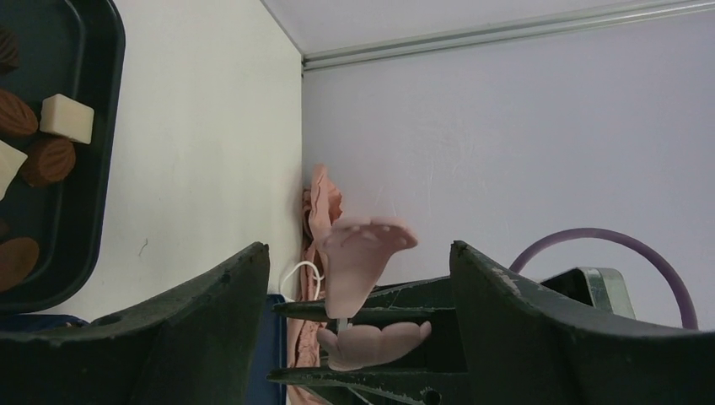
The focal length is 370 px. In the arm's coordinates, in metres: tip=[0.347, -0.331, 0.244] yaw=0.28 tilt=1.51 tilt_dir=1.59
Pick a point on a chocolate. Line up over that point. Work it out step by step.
Chocolate: at (48, 166)
Spot straight below the gripper: left of the image
Offset right in the image ≈ 0.013 m
Offset up in the image ≈ 0.077 m
Image right, in the arm's axes = (cos(yaw), sin(yaw)) = (cos(0.28), sin(0.28)) = (0.961, 0.276)
Image up, in the arm's axes = (-sin(yaw), cos(yaw)) = (-0.276, 0.961)
Move = offset right · image right + offset up · image up = 0.013 · (0.961, 0.276) + 0.077 · (-0.276, 0.961) = (-0.009, 0.078) m
Goal = tip + move = (0.347, -0.331) + (-0.009, 0.078) = (0.338, -0.253) m
Length of the move = √((-0.009)² + 0.078²) = 0.079 m
Lined up before moving (within 0.02 m)? 0.079 ≥ 0.02, so no
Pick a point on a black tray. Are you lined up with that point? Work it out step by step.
Black tray: at (67, 31)
Spot straight below the gripper: left of the image
Offset right in the image ≈ -0.002 m
Offset up in the image ≈ 0.187 m
Image right, in the arm's axes = (cos(yaw), sin(yaw)) = (cos(0.28), sin(0.28)) = (0.961, 0.276)
Image up, in the arm's axes = (-sin(yaw), cos(yaw)) = (-0.276, 0.961)
Move = offset right · image right + offset up · image up = -0.002 · (0.961, 0.276) + 0.187 · (-0.276, 0.961) = (-0.054, 0.179) m
Goal = tip + move = (0.347, -0.331) + (-0.054, 0.179) = (0.293, -0.152) m
Length of the move = √((-0.054)² + 0.179²) = 0.187 m
Lined up (within 0.02 m)? 0.187 ≥ 0.02, so no
